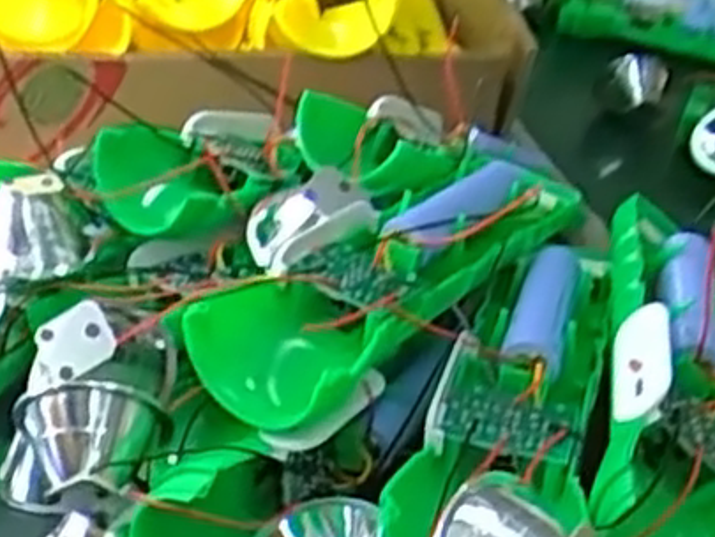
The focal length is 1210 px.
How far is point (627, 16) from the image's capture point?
75.7cm

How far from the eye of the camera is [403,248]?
1.191 feet

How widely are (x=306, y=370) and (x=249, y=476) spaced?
0.036 meters

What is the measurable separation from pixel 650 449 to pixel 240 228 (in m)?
0.154

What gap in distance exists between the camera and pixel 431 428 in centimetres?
32.7

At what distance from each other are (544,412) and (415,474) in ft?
0.133

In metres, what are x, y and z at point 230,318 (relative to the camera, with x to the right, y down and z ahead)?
(-0.036, 0.014, 0.337)

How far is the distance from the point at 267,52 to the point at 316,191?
11.7 centimetres

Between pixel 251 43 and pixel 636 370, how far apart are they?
247 mm

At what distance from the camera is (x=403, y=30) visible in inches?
21.94

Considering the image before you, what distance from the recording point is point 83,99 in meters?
0.503

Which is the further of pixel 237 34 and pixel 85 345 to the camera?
pixel 237 34

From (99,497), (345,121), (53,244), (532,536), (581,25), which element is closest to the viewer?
(532,536)

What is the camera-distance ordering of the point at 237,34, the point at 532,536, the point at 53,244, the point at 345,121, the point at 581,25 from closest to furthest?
1. the point at 532,536
2. the point at 53,244
3. the point at 345,121
4. the point at 237,34
5. the point at 581,25

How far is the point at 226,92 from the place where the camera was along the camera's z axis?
19.46 inches

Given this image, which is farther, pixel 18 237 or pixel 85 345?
pixel 18 237

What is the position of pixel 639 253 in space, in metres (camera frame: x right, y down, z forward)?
(0.089, -0.005, 0.386)

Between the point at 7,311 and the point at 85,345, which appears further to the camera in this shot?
the point at 7,311

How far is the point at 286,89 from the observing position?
19.44 inches

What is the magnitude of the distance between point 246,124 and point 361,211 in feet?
0.265

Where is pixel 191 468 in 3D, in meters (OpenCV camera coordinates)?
(-0.043, 0.052, 0.312)

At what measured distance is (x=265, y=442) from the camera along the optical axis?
0.330 metres

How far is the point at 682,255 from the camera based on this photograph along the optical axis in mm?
386
